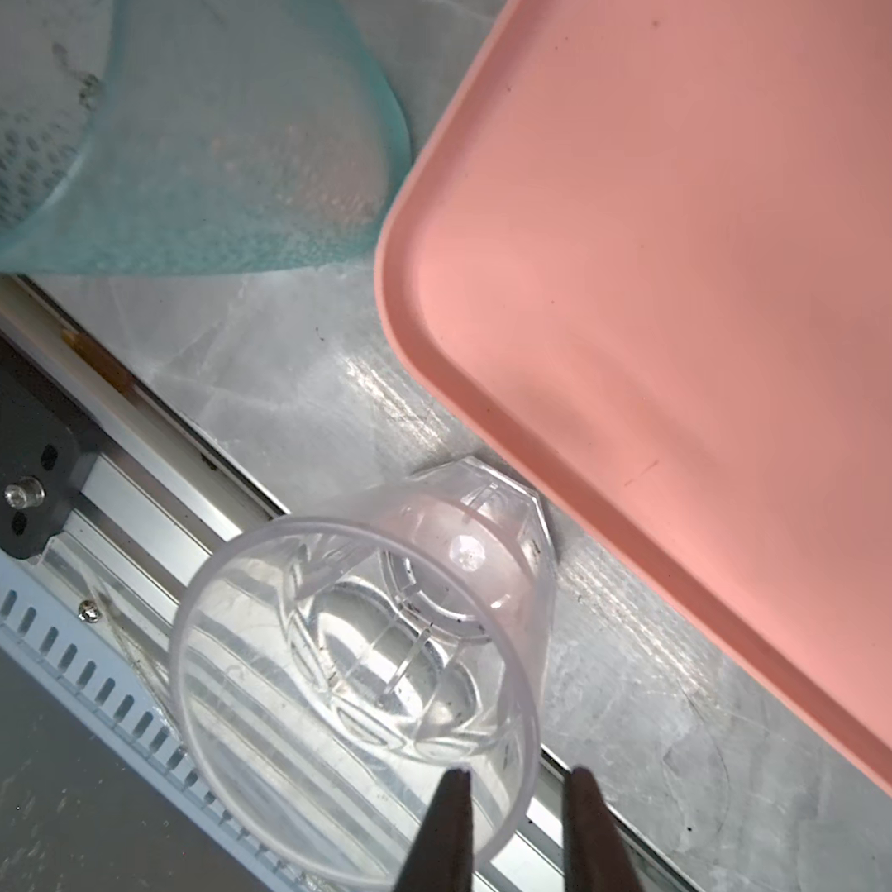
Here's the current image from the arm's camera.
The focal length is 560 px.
Suppose the dimpled teal tumbler seen at column 140, row 88 gets bumped rightward in the photo. Does that move it toward the centre?
Yes.

To get the dimpled teal tumbler seen at column 140, row 88 closer to the gripper, should someone slide it right or left in the camera image?
Right.

To slide the salmon-pink tray seen at column 878, row 301 to the horizontal centre of the photo, which way should it move, left or right?
Left.

